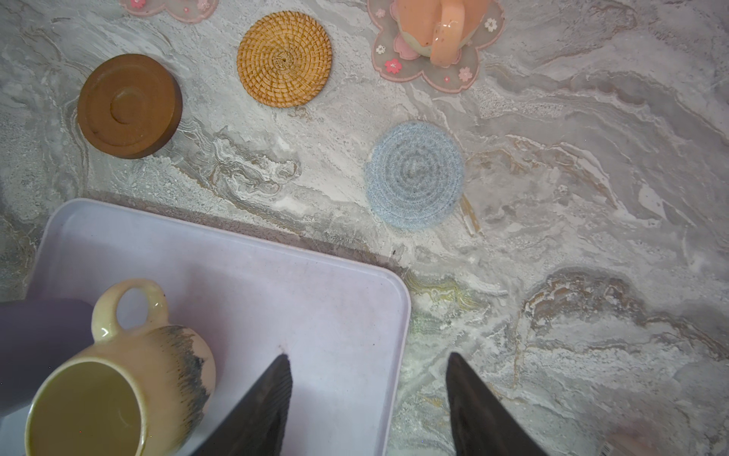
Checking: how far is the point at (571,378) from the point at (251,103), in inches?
The distance is about 16.8 in.
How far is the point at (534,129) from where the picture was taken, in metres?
0.276 m or so.
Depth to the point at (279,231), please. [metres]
I'd estimate 0.272 m.
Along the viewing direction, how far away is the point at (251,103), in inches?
It's roughly 11.3 in from the lens.
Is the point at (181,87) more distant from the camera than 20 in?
No
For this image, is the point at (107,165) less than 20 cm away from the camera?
No
